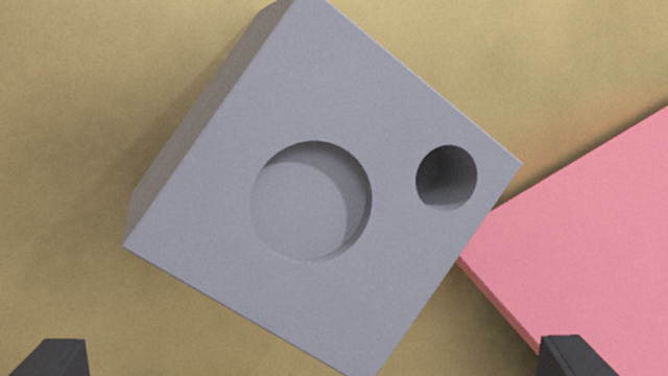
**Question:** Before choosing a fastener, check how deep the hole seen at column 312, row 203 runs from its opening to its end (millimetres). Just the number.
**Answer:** 5

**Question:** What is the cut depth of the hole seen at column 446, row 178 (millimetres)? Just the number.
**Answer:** 23

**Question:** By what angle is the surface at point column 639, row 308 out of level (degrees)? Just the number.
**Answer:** 60

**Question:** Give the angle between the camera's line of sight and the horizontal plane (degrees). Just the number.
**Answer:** 71

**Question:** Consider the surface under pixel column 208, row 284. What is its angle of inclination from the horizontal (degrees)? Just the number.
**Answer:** 0

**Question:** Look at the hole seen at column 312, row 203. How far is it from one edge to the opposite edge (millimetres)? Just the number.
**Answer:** 31

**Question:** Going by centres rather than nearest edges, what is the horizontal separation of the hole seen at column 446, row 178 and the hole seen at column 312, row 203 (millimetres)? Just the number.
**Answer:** 36

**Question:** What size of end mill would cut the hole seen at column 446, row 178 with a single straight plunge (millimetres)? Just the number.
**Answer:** 18

